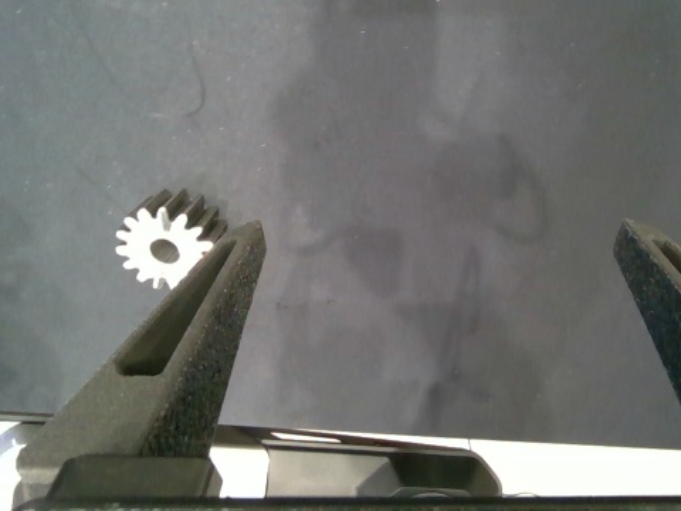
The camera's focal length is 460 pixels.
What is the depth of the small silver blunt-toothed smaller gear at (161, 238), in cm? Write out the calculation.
Real size ≈ 5.3 cm
Endpoints: (135, 268), (201, 195)
Apparent size = sqrt((201 - 135)^2 + (268 - 195)^2) = 98 px
Distance from the camera = focal length * real size / apparent size = 460 * 5.3 / 98 = 24.9 cm
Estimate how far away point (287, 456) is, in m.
0.433
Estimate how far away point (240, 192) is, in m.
0.265
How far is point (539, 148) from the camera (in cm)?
26.2
